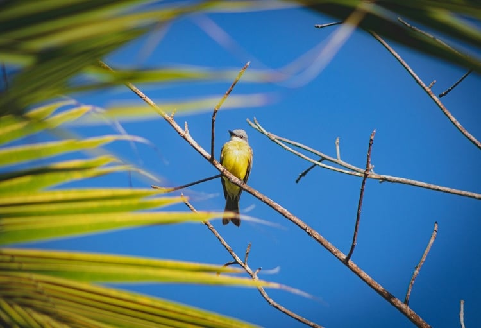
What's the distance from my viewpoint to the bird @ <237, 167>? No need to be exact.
142 cm.
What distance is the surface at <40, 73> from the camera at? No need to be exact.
58 cm.
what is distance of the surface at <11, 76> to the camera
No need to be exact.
58 cm.
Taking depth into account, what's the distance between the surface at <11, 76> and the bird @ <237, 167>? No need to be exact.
86 cm.
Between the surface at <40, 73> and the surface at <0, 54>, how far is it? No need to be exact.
3 cm.
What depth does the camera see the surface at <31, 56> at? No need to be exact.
58 cm.
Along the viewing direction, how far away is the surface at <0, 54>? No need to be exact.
58 cm.
